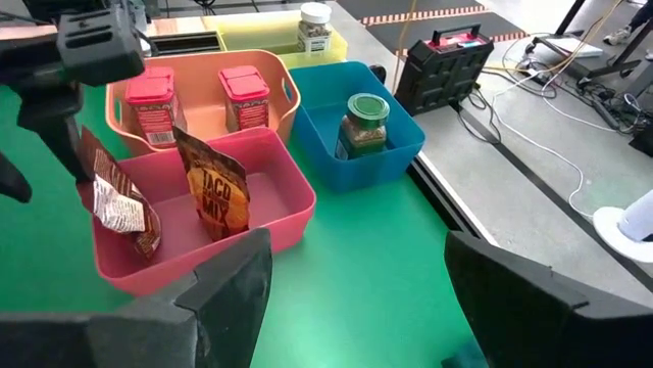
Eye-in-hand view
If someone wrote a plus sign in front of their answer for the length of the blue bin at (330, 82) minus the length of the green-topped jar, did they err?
no
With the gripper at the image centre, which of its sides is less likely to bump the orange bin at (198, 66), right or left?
right
